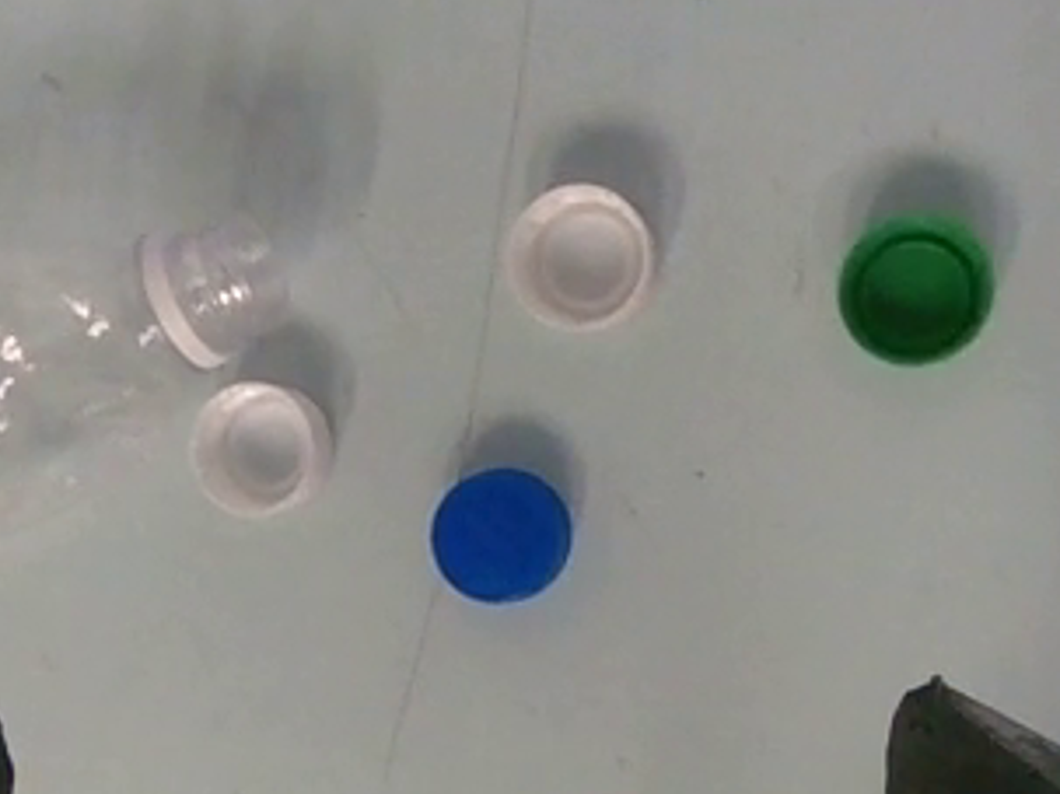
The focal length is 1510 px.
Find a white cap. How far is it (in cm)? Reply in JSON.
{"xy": [582, 257], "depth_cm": 32.9}
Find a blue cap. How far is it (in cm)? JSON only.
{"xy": [502, 519], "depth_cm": 33.5}
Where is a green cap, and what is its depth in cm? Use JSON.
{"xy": [911, 292], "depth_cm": 30.8}
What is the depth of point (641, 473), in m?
0.333
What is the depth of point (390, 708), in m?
0.357
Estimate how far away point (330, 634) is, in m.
0.360
